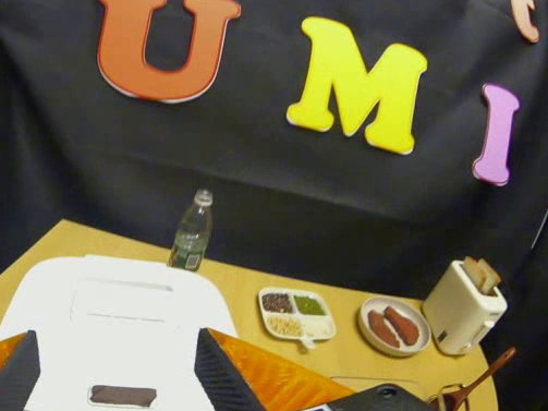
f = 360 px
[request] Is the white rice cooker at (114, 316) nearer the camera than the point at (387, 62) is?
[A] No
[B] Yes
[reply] [B] Yes
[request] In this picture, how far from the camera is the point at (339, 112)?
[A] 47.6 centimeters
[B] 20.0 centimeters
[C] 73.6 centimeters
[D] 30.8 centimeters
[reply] [C] 73.6 centimeters
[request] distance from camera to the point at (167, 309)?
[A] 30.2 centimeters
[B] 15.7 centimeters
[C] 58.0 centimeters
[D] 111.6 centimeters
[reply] [A] 30.2 centimeters
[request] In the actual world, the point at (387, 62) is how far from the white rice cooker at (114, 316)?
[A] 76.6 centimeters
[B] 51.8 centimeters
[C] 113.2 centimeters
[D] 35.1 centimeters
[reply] [A] 76.6 centimeters
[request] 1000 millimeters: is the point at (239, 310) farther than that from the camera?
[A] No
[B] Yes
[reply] [A] No
